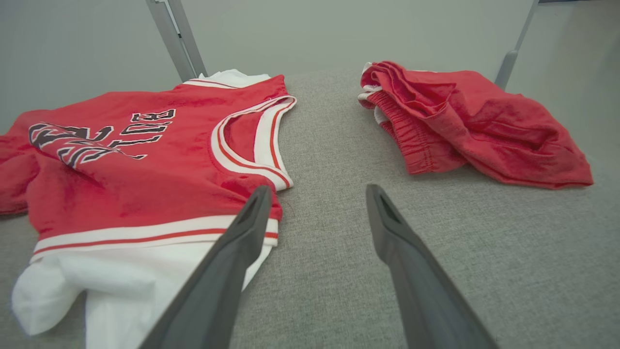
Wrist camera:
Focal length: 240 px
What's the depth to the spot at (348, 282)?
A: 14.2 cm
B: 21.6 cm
A

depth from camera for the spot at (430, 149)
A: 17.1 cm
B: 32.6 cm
A

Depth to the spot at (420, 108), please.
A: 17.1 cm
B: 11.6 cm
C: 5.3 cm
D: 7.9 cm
A

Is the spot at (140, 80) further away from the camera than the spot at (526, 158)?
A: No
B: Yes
B

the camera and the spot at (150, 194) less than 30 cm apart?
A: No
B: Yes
B

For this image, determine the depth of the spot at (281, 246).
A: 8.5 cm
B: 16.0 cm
B

